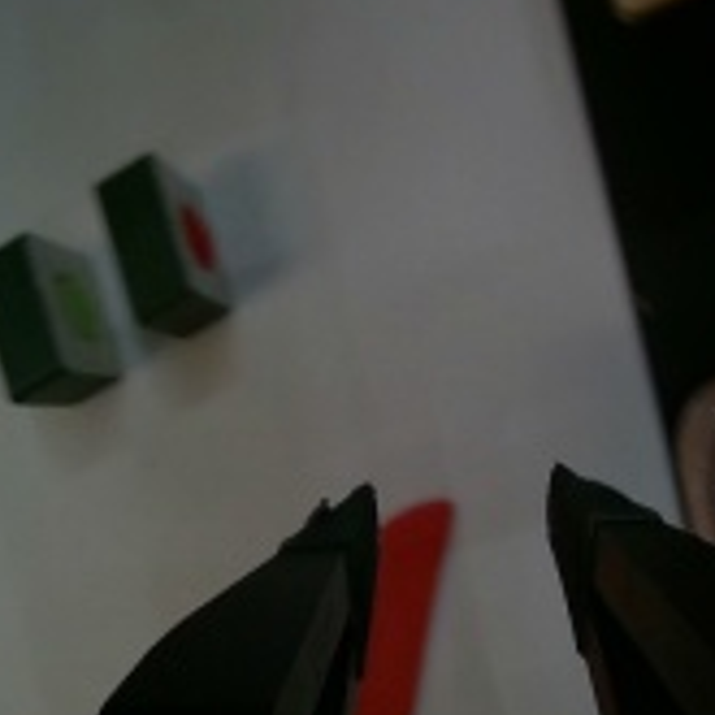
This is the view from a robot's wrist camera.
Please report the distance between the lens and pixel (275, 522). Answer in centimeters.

24.9 cm.

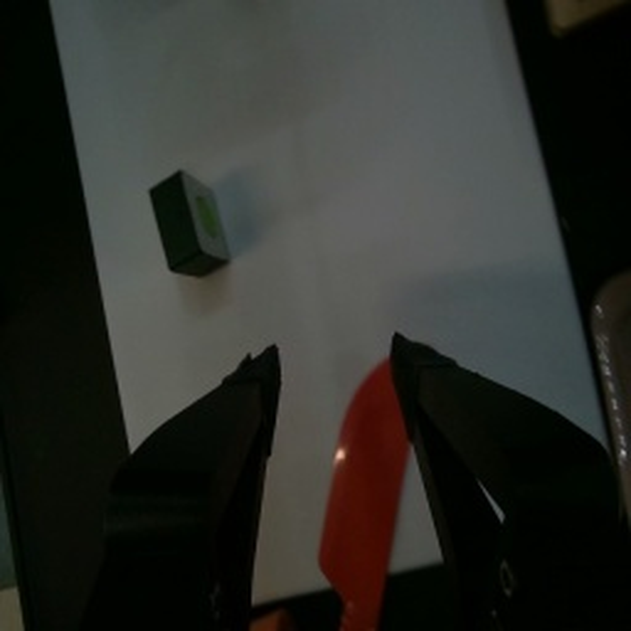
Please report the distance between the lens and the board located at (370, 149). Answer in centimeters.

22.3 cm.

